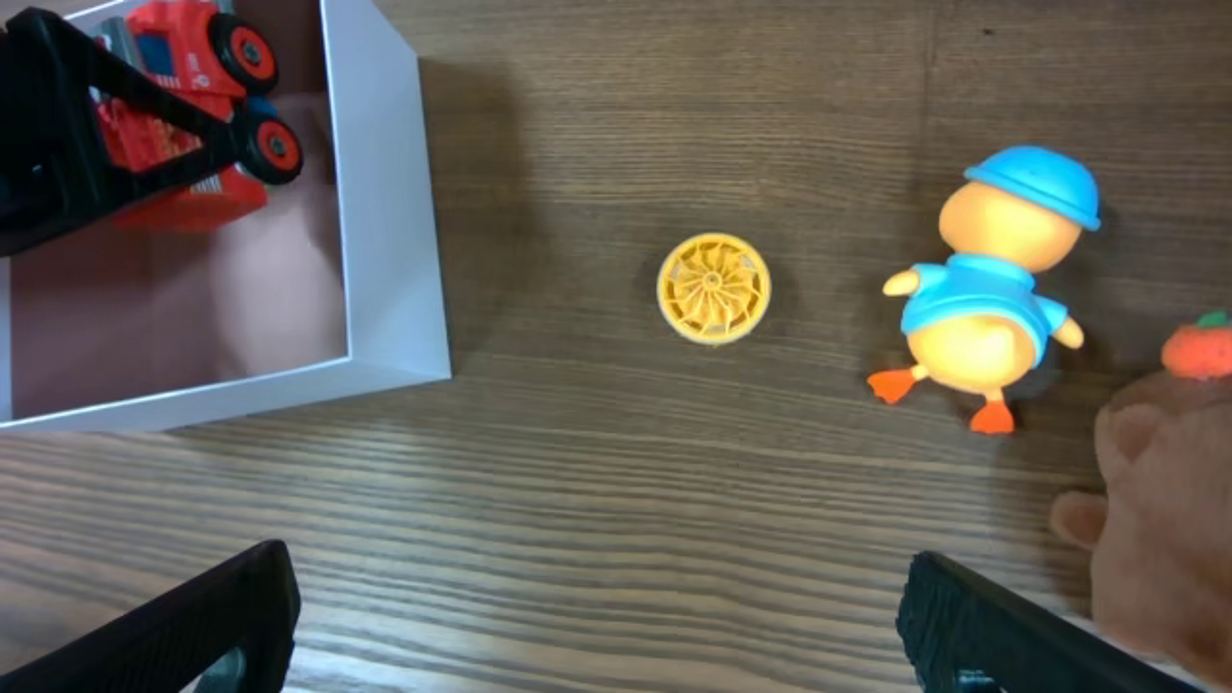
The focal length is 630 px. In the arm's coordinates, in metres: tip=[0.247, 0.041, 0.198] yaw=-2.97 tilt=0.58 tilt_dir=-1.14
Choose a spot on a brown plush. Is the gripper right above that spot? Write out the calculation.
Brown plush: at (1152, 528)
Going straight down, the gripper lands at: (682, 473)
Offset right in the picture ≈ 0.173 m
Offset up in the picture ≈ -0.013 m
Picture right, in the arm's axes = (cos(yaw), sin(yaw)) = (cos(-2.97), sin(-2.97)) = (-0.985, -0.171)
Picture up, in the arm's axes = (-sin(yaw), cos(yaw)) = (0.171, -0.985)
Move = offset right · picture right + offset up · picture up = 0.173 · (-0.985, -0.171) + (-0.013) · (0.171, -0.985) = (-0.173, -0.017) m
New position = tip + move = (0.247, 0.041) + (-0.173, -0.017) = (0.074, 0.024) m
Length of the move = √((-0.173)² + (-0.017)²) = 0.174 m
Lined up (within 0.02 m)? 0.174 ≥ 0.02, so no
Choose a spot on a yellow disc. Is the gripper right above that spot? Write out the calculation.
Yellow disc: at (713, 276)
Going straight down, the gripper lands at: (682, 473)
Offset right in the picture ≈ 0.017 m
Offset up in the picture ≈ 0.090 m
Picture right, in the arm's axes = (cos(yaw), sin(yaw)) = (cos(-2.97), sin(-2.97)) = (-0.985, -0.171)
Picture up, in the arm's axes = (-sin(yaw), cos(yaw)) = (0.171, -0.985)
Move = offset right · picture right + offset up · picture up = 0.017 · (-0.985, -0.171) + 0.090 · (0.171, -0.985) = (-0.001, -0.092) m
New position = tip + move = (0.247, 0.041) + (-0.001, -0.092) = (0.246, -0.051) m
Length of the move = √((-0.001)² + (-0.092)²) = 0.092 m
Lined up (within 0.02 m)? 0.092 ≥ 0.02, so no
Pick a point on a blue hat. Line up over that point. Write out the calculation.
Blue hat: at (1036, 174)
Going straight down, the gripper lands at: (682, 473)
Offset right in the picture ≈ 0.143 m
Offset up in the picture ≈ 0.122 m
Picture right, in the arm's axes = (cos(yaw), sin(yaw)) = (cos(-2.97), sin(-2.97)) = (-0.985, -0.171)
Picture up, in the arm's axes = (-sin(yaw), cos(yaw)) = (0.171, -0.985)
Move = offset right · picture right + offset up · picture up = 0.143 · (-0.985, -0.171) + 0.122 · (0.171, -0.985) = (-0.120, -0.145) m
New position = tip + move = (0.247, 0.041) + (-0.120, -0.145) = (0.127, -0.104) m
Length of the move = √((-0.120)² + (-0.145)²) = 0.188 m
Lined up already (within 0.02 m)? 0.188 ≥ 0.02, so no
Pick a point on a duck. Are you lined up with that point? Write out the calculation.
Duck: at (982, 324)
Going straight down, the gripper lands at: (682, 473)
Offset right in the picture ≈ 0.120 m
Offset up in the picture ≈ 0.062 m
Picture right, in the arm's axes = (cos(yaw), sin(yaw)) = (cos(-2.97), sin(-2.97)) = (-0.985, -0.171)
Picture up, in the arm's axes = (-sin(yaw), cos(yaw)) = (0.171, -0.985)
Move = offset right · picture right + offset up · picture up = 0.120 · (-0.985, -0.171) + 0.062 · (0.171, -0.985) = (-0.108, -0.082) m
New position = tip + move = (0.247, 0.041) + (-0.108, -0.082) = (0.139, -0.041) m
Length of the move = √((-0.108)² + (-0.082)²) = 0.136 m
Lined up (within 0.02 m)? 0.136 ≥ 0.02, so no
